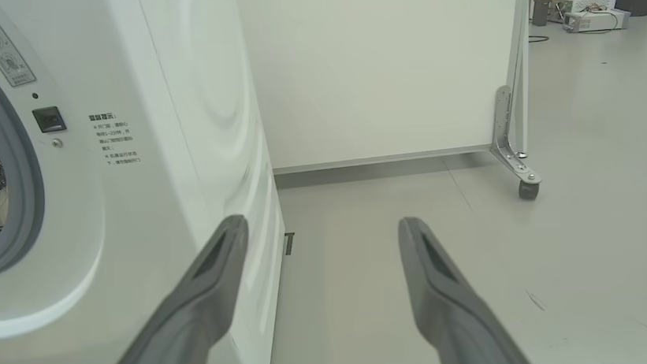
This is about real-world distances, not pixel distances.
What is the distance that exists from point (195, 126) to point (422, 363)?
0.493 meters

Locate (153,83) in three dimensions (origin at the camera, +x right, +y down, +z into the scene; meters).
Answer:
(-0.147, -0.084, 0.327)

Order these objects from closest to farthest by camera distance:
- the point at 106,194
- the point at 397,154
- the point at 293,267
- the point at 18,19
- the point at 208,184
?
the point at 18,19, the point at 106,194, the point at 208,184, the point at 293,267, the point at 397,154

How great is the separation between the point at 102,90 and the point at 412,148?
2.827ft

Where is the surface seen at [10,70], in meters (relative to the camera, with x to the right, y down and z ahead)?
(-0.259, -0.092, 0.302)

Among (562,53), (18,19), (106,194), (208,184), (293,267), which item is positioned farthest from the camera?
(562,53)

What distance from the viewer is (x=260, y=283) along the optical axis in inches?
24.19

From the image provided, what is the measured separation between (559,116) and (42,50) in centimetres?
147.0

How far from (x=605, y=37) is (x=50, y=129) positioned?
2.696m

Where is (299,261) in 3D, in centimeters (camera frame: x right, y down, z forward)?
(-5.5, 17.6, 84.5)

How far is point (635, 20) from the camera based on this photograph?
8.214ft

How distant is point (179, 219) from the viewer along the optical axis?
36.5 centimetres

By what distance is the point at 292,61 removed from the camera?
3.011 ft

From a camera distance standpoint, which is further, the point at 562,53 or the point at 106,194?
the point at 562,53

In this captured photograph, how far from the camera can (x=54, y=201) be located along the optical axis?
0.369m

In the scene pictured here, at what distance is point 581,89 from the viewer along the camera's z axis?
60.57 inches

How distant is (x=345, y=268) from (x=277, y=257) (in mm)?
146

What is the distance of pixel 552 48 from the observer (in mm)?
2135

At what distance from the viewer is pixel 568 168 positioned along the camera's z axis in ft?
3.452

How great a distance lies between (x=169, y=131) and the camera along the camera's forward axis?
13.71 inches

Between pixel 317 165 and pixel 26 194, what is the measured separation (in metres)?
0.749

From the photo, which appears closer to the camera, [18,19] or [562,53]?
[18,19]
